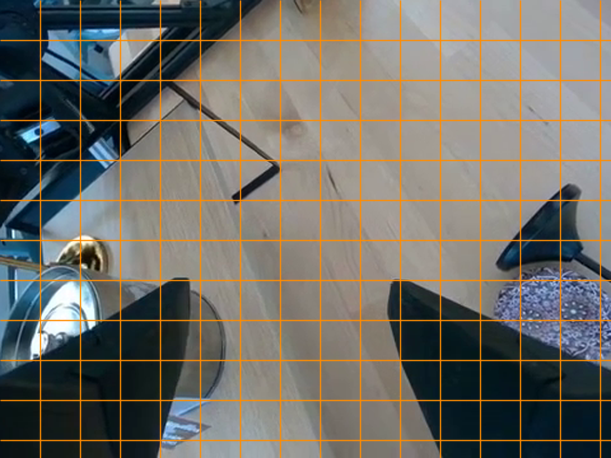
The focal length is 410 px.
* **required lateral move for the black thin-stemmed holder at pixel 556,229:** right
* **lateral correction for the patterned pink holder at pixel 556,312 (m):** right 0.174
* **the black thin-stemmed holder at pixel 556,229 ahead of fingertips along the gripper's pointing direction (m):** 0.140
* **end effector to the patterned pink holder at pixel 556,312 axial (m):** 0.121
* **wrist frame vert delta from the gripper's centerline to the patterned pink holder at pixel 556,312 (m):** down 0.081
